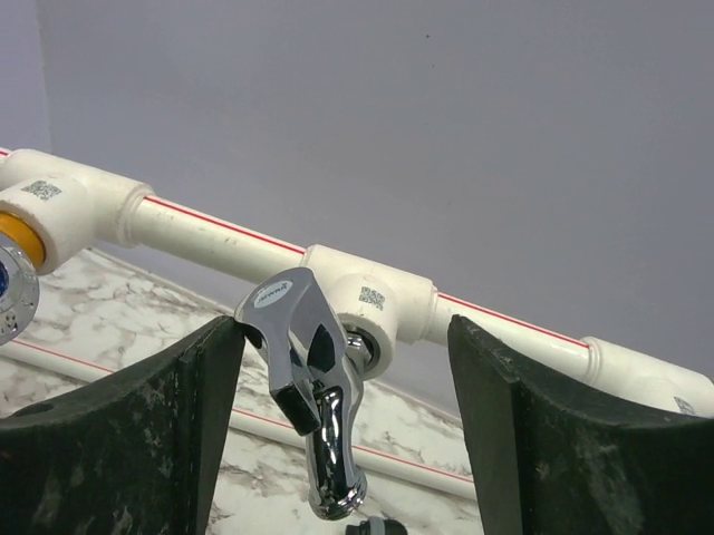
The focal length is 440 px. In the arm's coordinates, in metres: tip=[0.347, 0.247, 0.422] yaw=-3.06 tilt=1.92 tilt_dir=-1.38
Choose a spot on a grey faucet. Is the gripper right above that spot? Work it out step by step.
Grey faucet: pixel (316, 361)
Going straight down, the gripper lands at: (342, 329)
Gap right in the picture ≈ -0.007 m
Gap up in the picture ≈ -0.012 m
Picture right, in the arm's axes = (cos(yaw), sin(yaw)) = (cos(-3.06), sin(-3.06)) = (-0.997, -0.082)
Picture up, in the arm's axes = (-sin(yaw), cos(yaw)) = (0.082, -0.997)
Move = gap right × picture right + gap up × picture up = -0.007 × (-0.997, -0.082) + (-0.012) × (0.082, -0.997) = (0.006, 0.013) m
Goal = tip + move = (0.347, 0.247) + (0.006, 0.013) = (0.353, 0.260) m
Distance to move = √(0.006² + 0.013²) = 0.014 m
Lined up (within 0.02 m)? 0.014 < 0.02, so yes
